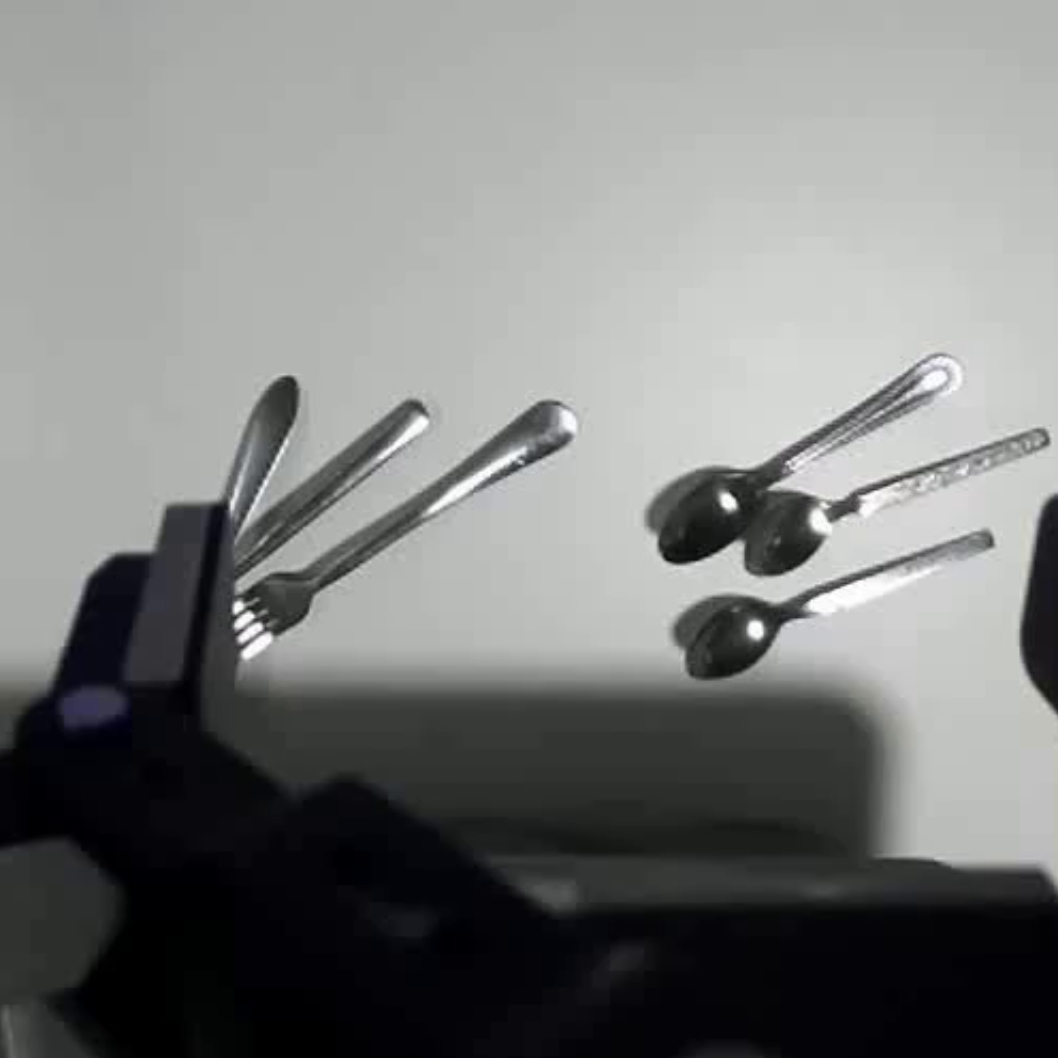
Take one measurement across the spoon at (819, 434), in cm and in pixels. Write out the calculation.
True span ≈ 13.2 cm
Edges: (659, 544), (937, 354)
Span in the image = sqrt((937 - 659)^2 + (544 - 354)^2) = 337 px
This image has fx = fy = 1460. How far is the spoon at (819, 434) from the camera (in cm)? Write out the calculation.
Depth = focal length * true span / span in the image = 1460 * 13.2 / 337 = 57.2 cm
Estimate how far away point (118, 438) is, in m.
0.620
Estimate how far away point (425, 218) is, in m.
0.577
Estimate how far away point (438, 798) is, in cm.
66.2
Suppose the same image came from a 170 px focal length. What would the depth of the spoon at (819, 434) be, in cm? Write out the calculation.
Depth = focal length * true span / span in the image = 170 * 13.2 / 337 = 6.7 cm
